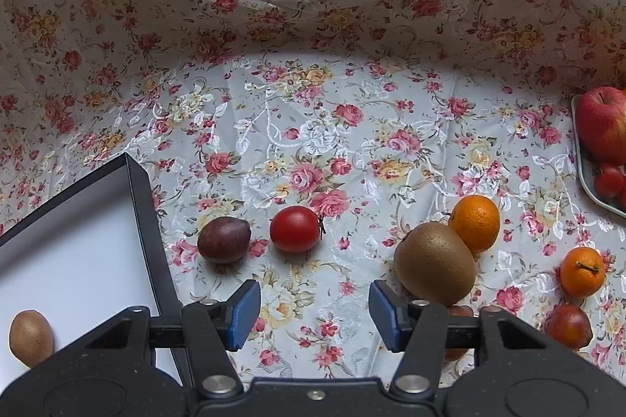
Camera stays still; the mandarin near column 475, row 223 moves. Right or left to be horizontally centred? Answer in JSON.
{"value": "left"}

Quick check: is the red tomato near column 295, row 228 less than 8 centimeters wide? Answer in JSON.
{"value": true}

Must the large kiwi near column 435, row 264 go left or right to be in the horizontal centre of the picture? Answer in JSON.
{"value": "left"}

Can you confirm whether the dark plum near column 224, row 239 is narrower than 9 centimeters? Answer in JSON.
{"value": true}

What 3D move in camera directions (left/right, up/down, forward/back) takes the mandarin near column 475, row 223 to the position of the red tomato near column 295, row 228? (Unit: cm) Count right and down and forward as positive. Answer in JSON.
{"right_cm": -12.1, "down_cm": 0.4, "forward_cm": 2.1}

